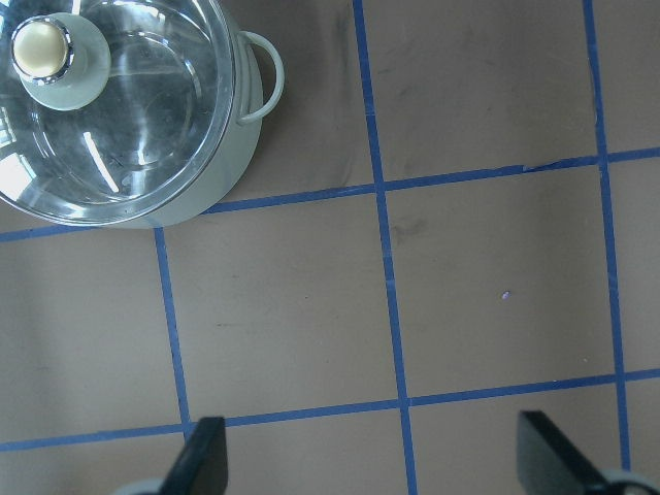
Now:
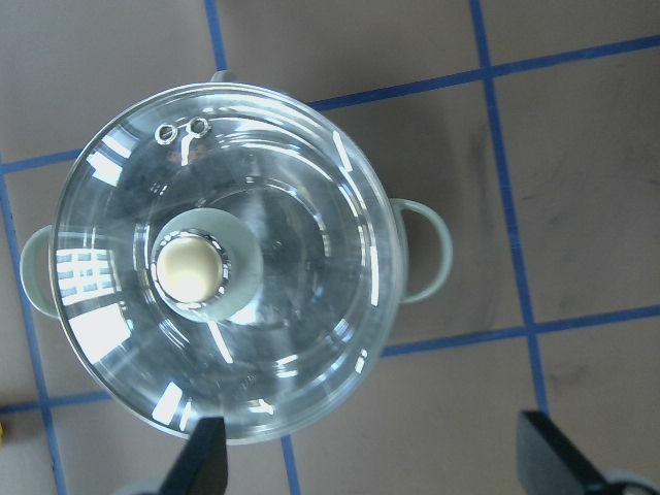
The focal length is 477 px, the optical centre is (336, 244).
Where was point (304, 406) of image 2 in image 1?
[153, 200]
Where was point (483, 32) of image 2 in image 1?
out of view
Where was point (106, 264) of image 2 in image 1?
out of view
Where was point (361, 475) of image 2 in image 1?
[231, 311]
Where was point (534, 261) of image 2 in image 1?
[386, 127]
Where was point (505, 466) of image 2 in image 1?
[354, 305]
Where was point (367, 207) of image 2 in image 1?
[213, 35]
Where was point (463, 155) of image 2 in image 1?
[329, 30]
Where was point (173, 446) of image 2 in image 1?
[65, 282]
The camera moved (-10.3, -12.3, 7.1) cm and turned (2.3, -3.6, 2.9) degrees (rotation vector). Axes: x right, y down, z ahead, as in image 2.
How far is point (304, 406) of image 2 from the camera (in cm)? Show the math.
Match in image 1: (153, 200)
Lens distortion: small
With the camera's turn undone = (153, 200) rotated by (-2.3, 3.6, -2.9) degrees = (186, 228)
Shift in y = 228 - 406 = -178 px
Pixels from centre = 228 - 244 = -16 px
Depth = (focal length · move down - pixels from centre · move ahead) / shift = (477 · (-12.3) - (-16) · 7.1) / (-178) = (-5867.1 - (-113.6)) / (-178) = -5753.5 / (-178) = 32.3 cm
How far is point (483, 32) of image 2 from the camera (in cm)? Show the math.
Match in image 1: out of view, so can't triangulate
Depth ≈ 43.2 cm
